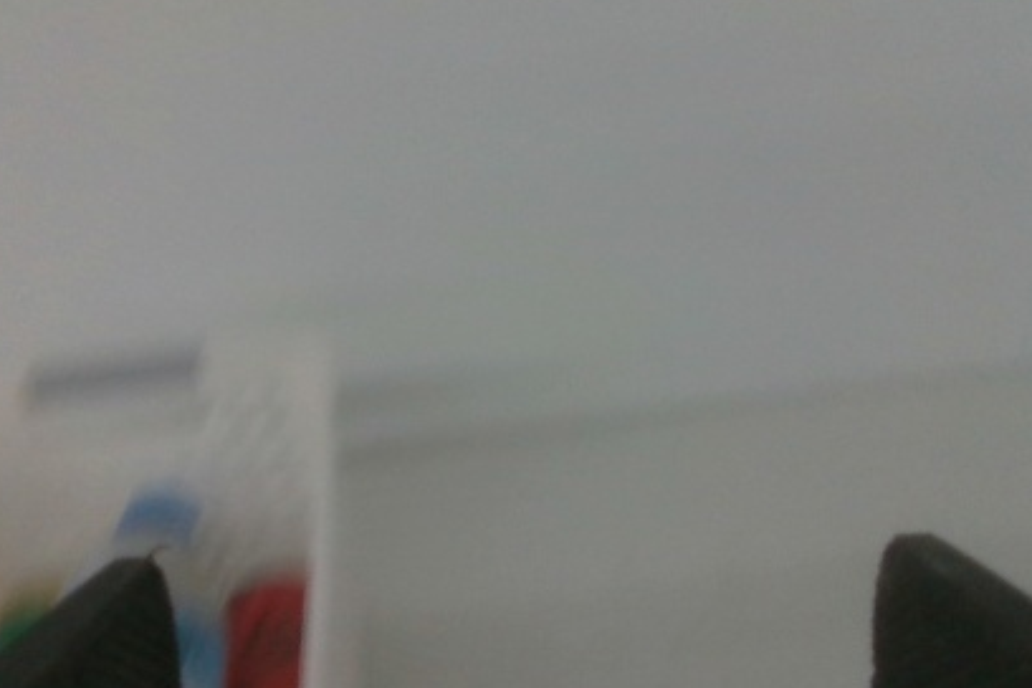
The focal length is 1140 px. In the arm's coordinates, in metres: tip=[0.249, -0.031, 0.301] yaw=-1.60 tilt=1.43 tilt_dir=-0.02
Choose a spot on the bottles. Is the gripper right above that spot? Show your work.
Bottles: pixel (198, 626)
Spot straight below the gripper: below the picture
Gap right in the picture ~ -0.142 m
Gap up in the picture ~ 0.260 m
Picture right, in the arm's axes = (cos(yaw), sin(yaw)) = (cos(-1.60), sin(-1.60)) = (-0.029, -1.000)
Picture up, in the arm's axes = (-sin(yaw), cos(yaw)) = (1.000, -0.029)
Move = gap right * picture right + gap up * picture up = -0.142 * (-0.029, -1.000) + 0.260 * (1.000, -0.029) = (0.264, 0.134) m
Goal = tip + move = (0.249, -0.031) + (0.264, 0.134) = (0.513, 0.103) m
Length of the move = sqrt(0.264**2 + 0.134**2) = 0.296 m
Lined up (within 0.02 m)? 0.296 >= 0.02, so no
